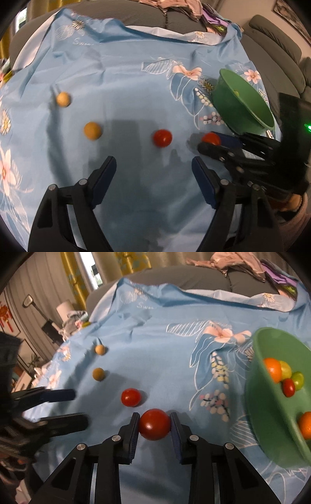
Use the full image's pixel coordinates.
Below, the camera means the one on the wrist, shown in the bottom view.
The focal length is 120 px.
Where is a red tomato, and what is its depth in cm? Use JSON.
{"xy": [155, 424], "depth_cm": 10.0}
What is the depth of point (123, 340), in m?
0.270
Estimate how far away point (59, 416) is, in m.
0.079
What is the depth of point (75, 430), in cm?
8.6
